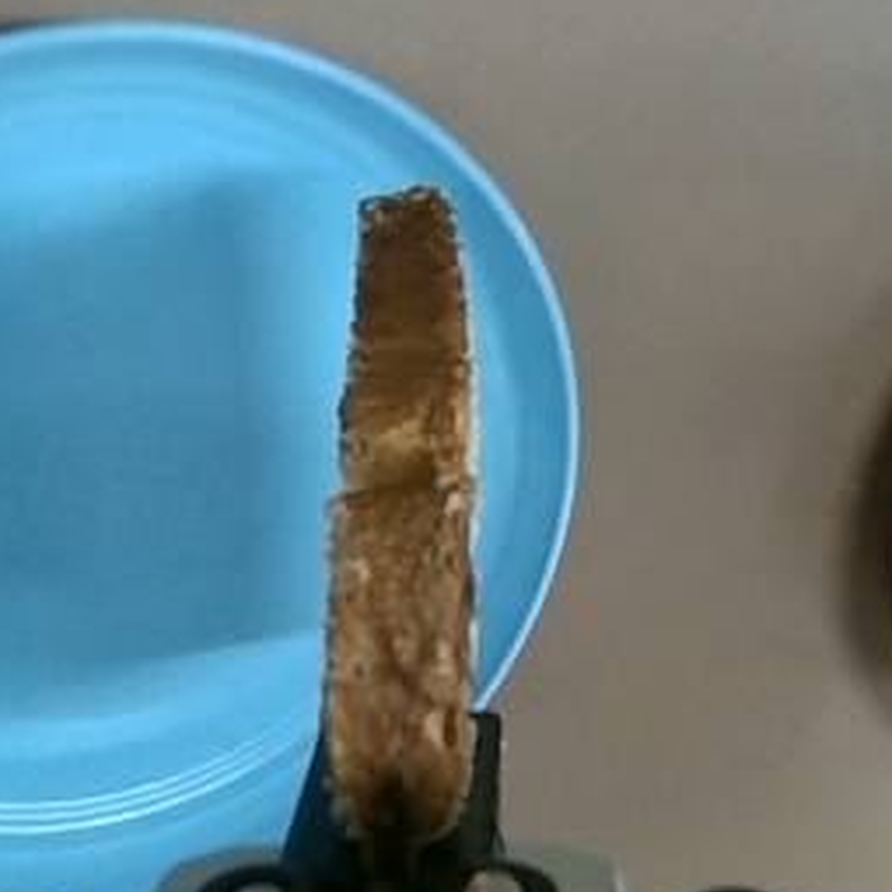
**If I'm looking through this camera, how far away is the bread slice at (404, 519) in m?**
Around 0.126m.

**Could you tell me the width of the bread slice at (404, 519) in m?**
Around 0.013m.

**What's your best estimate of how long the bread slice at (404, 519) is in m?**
Around 0.072m.

